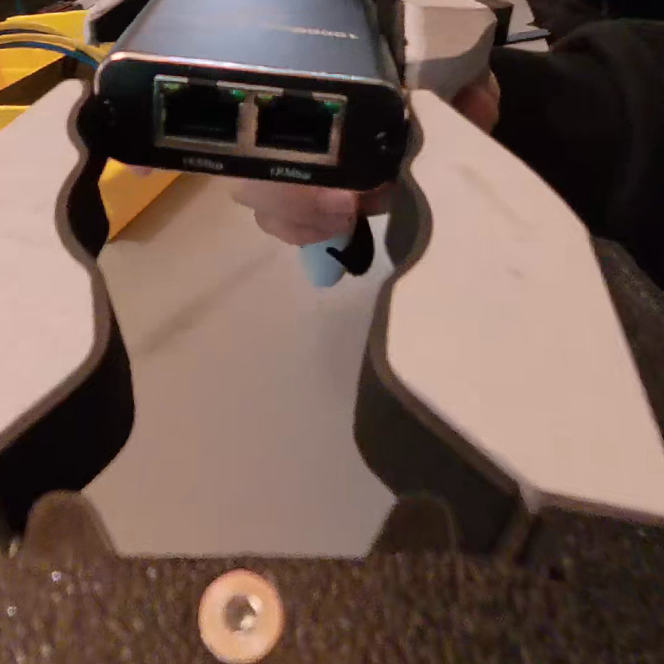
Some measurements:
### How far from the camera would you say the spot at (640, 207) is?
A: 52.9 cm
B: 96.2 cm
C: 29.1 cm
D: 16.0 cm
C: 29.1 cm

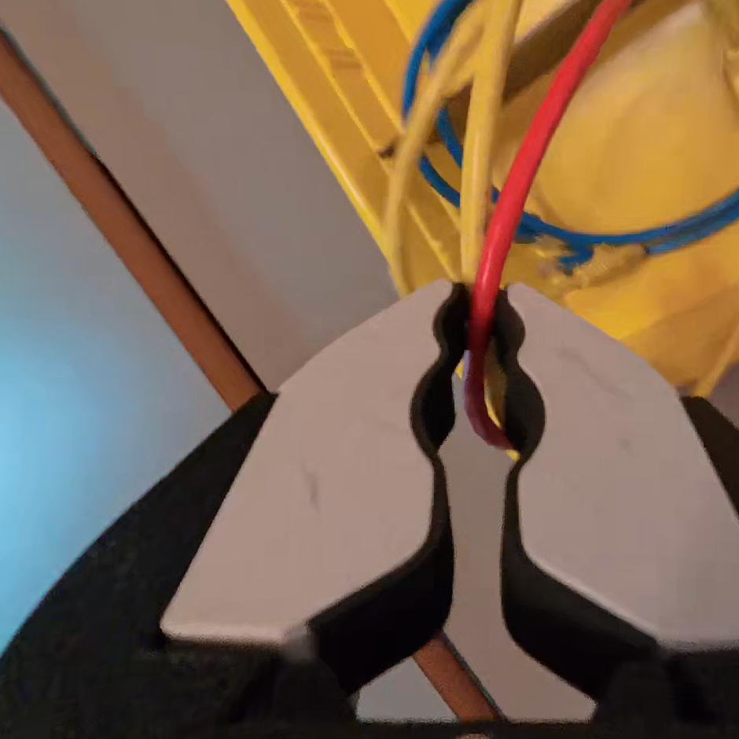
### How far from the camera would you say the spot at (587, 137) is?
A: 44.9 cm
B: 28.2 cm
B: 28.2 cm

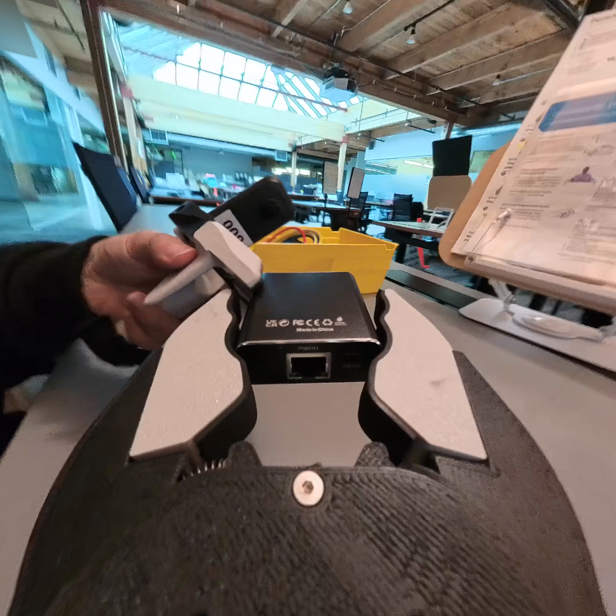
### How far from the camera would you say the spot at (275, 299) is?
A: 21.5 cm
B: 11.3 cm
B: 11.3 cm

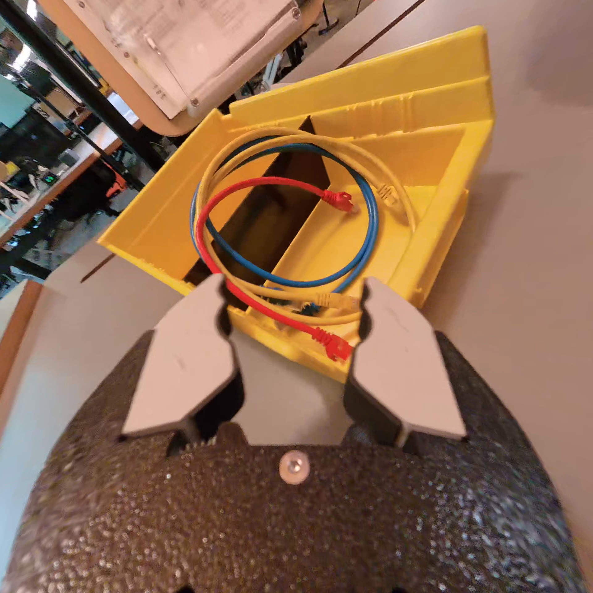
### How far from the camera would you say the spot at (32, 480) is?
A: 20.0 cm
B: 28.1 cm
B: 28.1 cm

